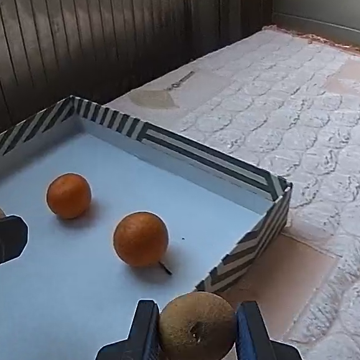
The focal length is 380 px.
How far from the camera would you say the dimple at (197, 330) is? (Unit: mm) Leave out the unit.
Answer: 101
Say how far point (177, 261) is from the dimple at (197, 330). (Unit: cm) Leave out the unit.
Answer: 12.8
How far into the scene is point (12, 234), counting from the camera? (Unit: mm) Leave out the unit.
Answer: 152
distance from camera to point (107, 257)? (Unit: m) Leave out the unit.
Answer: 0.234
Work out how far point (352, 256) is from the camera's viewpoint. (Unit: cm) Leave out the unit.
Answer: 22.4
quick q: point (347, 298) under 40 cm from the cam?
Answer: Yes.
